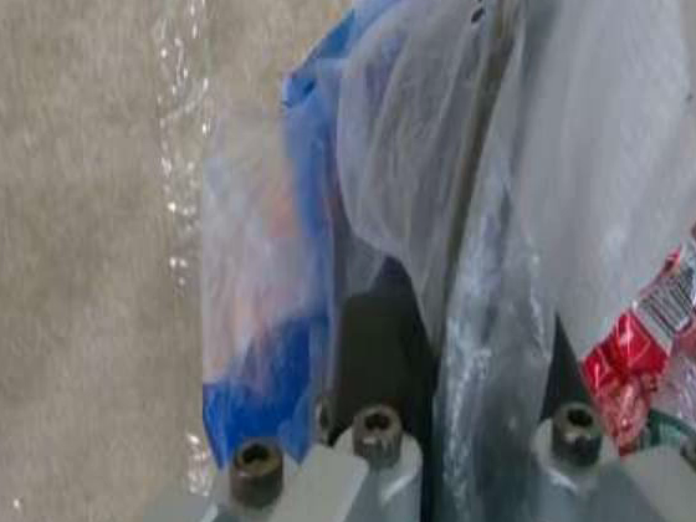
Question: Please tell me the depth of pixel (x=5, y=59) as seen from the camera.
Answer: 45.0 cm

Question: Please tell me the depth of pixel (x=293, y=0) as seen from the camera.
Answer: 53.1 cm

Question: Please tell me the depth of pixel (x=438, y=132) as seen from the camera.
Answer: 12.8 cm

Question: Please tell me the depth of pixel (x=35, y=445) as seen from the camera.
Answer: 43.4 cm

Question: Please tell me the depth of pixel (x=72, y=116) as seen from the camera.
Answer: 46.1 cm

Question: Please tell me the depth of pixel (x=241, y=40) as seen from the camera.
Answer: 51.1 cm

